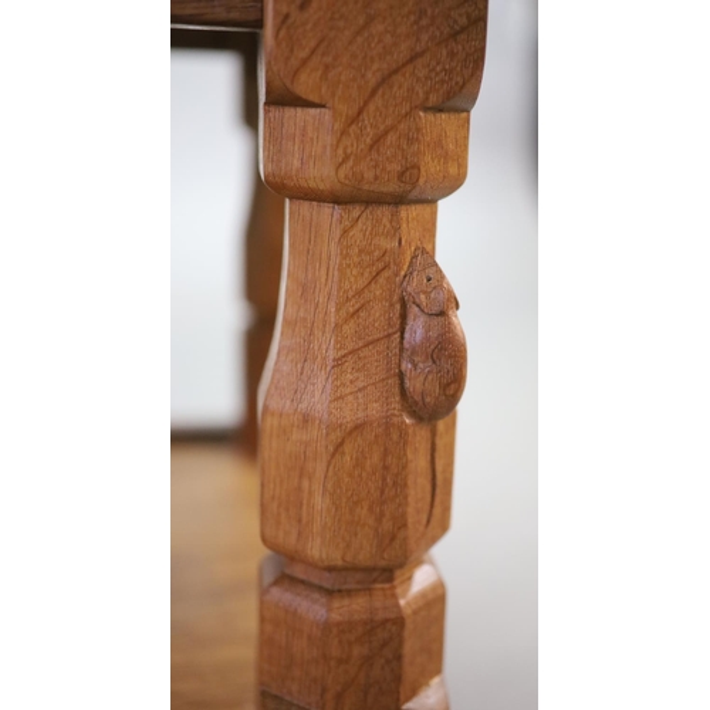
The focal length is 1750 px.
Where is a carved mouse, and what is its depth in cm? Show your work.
Pixel: (430, 341)
Edges: (425, 249), (435, 421)
Span in pixels = √((435 - 425)² + (421 - 249)²) = 172 px
Real span ≈ 5.3 cm
Distance from the camera = focal length · real span / span in pixels = 1750 · 5.3 / 172 = 53.9 cm
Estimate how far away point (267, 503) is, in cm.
56.4
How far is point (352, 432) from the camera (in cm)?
54.1
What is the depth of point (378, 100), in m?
0.515
